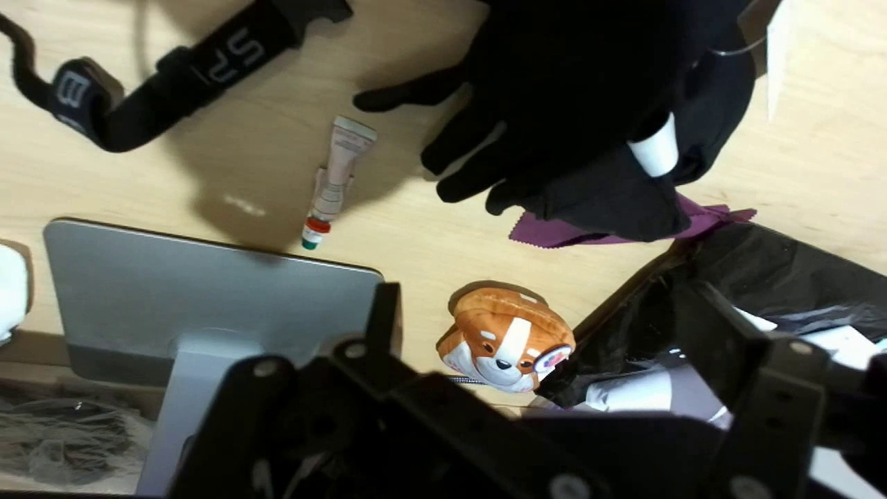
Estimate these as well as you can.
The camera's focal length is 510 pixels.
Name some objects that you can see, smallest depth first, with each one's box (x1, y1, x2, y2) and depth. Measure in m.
- black strap: [0, 0, 351, 152]; 0.253 m
- black glove: [354, 0, 747, 214]; 0.259 m
- white plastic object: [628, 113, 679, 178]; 0.270 m
- small ointment tube: [303, 116, 377, 250]; 0.325 m
- white plastic object: [0, 245, 28, 344]; 0.376 m
- purple cloth: [509, 195, 757, 249]; 0.407 m
- corgi plush toy: [437, 287, 576, 392]; 0.443 m
- black plastic bag: [536, 223, 887, 407]; 0.452 m
- clear plastic bag: [0, 396, 152, 493]; 0.462 m

